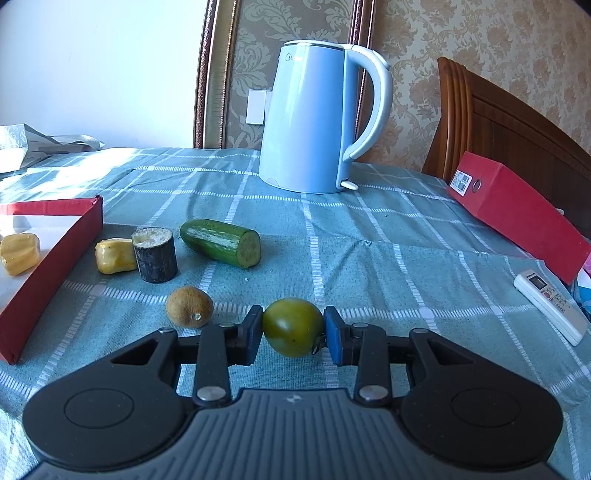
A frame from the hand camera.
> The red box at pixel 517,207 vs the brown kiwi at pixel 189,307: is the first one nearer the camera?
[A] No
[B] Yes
A
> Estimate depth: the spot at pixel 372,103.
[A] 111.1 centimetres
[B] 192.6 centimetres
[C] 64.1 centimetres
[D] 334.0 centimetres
C
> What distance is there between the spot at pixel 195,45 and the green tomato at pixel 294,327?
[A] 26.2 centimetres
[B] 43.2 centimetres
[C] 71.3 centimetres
C
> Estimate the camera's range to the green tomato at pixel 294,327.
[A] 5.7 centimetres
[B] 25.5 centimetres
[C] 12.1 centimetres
C
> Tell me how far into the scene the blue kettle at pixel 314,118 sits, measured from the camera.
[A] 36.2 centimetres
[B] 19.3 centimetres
A
